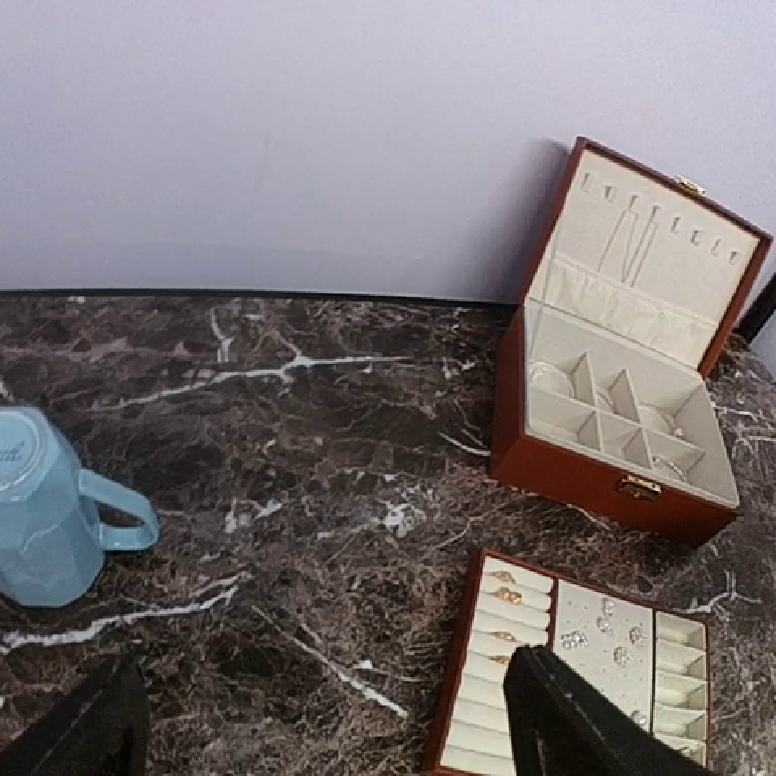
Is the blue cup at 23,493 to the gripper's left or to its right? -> Left.
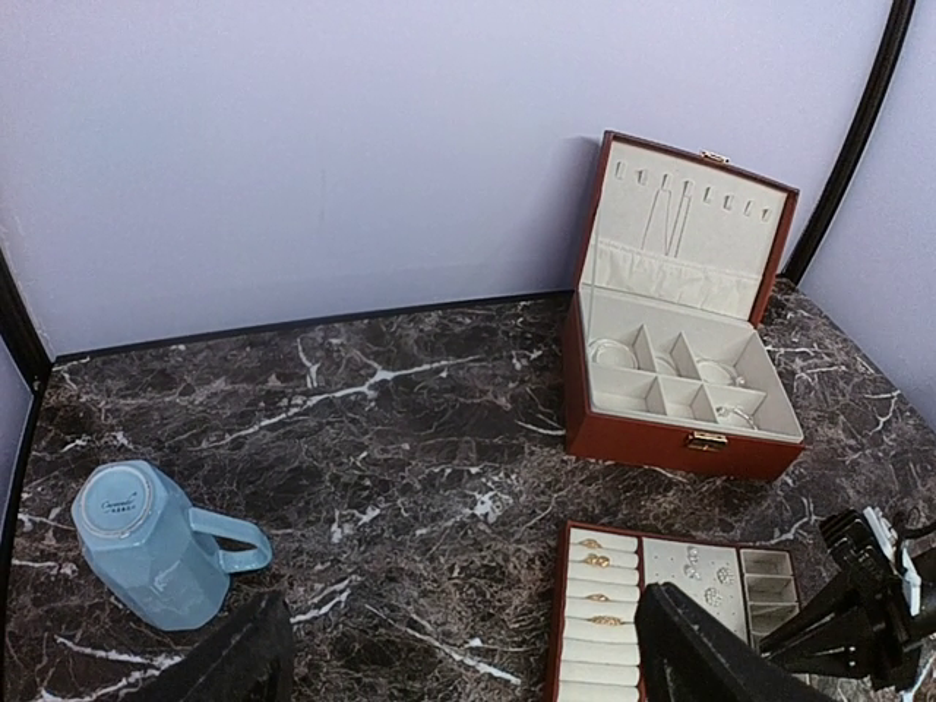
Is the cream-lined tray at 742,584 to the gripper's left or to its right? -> Right.
